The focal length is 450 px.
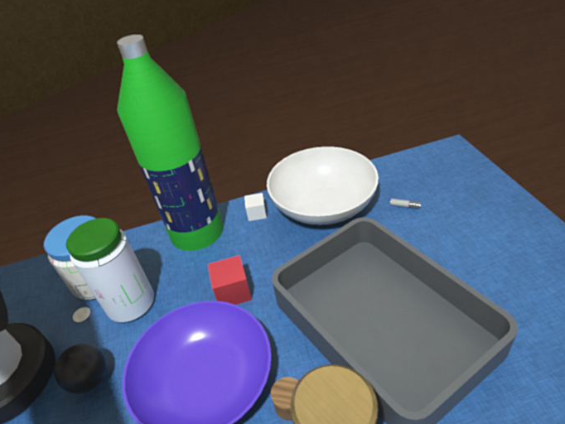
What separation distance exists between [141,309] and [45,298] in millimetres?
169

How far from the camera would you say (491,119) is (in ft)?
6.968

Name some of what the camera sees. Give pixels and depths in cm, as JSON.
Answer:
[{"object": "bottle", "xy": [167, 148], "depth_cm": 56.7}, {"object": "cube", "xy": [229, 281], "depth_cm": 57.7}, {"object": "ball", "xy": [79, 368], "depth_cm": 50.0}, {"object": "battery", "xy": [405, 204], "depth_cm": 69.9}]

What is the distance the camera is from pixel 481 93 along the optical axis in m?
2.310

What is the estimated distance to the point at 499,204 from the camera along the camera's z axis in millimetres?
686

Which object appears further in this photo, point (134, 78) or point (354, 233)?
point (354, 233)

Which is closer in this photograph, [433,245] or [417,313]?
[417,313]

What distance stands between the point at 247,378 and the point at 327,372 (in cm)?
14.8

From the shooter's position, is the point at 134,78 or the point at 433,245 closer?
the point at 134,78

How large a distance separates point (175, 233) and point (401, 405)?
1.276 ft

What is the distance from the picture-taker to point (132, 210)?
1941 mm

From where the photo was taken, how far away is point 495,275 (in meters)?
0.589

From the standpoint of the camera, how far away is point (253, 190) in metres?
1.942

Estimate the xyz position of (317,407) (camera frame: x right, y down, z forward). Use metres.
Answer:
(0.030, 0.165, 0.377)

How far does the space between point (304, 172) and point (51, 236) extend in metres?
0.402

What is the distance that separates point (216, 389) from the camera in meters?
0.511

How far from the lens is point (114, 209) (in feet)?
6.432

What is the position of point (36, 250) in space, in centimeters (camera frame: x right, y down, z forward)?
(-101.2, 15.9, 182.3)
